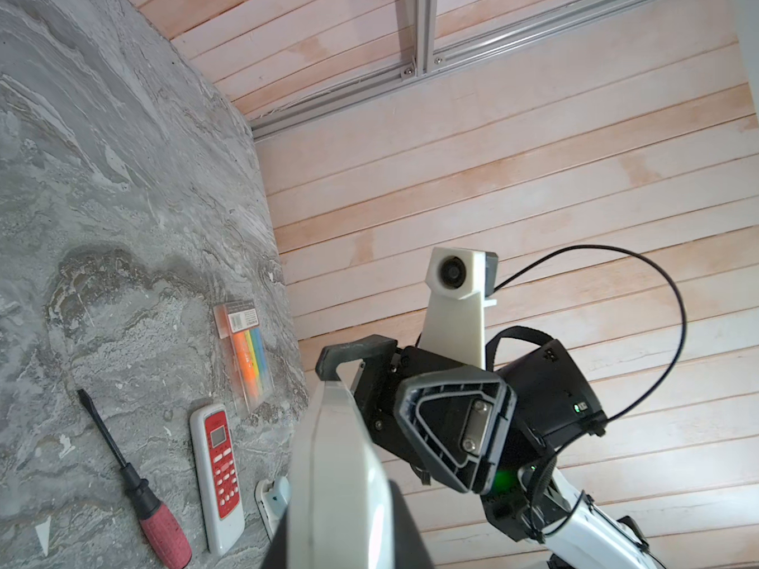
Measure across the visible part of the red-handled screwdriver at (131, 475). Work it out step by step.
Real span ≈ 16.2 cm
Edge pixels: (82, 389), (183, 567)
Span in the image = √((183 - 82)² + (567 - 389)²) = 205 px
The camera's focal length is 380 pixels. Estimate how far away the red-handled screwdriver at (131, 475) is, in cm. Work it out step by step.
Depth = focal length · real span / span in the image = 380 · 16.2 / 205 = 30.0 cm
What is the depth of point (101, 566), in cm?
26.2
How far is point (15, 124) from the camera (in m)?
0.275
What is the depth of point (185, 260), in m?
0.445
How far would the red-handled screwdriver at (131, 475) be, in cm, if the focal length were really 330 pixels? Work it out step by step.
Depth = focal length · real span / span in the image = 330 · 16.2 / 205 = 26.1 cm
